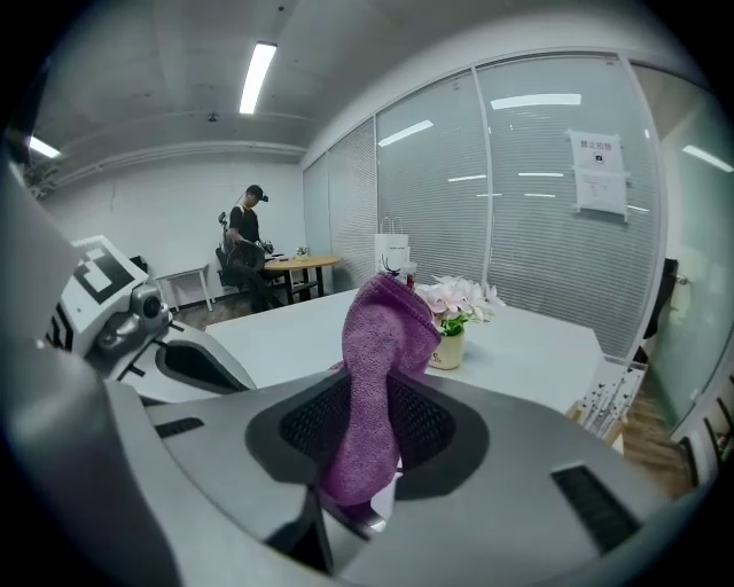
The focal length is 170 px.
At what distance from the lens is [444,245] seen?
1229 millimetres

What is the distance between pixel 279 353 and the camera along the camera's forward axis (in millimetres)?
389

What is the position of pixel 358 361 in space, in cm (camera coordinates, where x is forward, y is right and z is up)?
(10.8, -0.7, -4.7)

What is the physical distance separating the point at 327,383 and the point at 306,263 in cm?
194.0

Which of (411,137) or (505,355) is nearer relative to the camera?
(505,355)

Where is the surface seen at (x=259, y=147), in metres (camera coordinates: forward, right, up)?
(2.253, -1.942, 2.536)

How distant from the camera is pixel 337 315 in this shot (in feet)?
1.97

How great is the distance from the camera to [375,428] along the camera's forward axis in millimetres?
92

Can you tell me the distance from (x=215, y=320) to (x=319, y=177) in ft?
8.85

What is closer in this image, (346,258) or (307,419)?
(307,419)

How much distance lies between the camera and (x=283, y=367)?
1.126ft

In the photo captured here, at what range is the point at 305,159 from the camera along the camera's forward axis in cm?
279.7

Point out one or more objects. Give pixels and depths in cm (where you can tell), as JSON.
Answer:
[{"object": "cloth", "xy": [376, 380], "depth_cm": 10.2}, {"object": "person", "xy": [242, 245]}]

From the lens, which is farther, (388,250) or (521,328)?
(388,250)

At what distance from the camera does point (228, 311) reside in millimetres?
2186

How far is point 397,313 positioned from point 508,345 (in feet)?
1.49

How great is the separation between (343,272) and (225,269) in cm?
209.6

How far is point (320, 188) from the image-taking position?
8.268ft
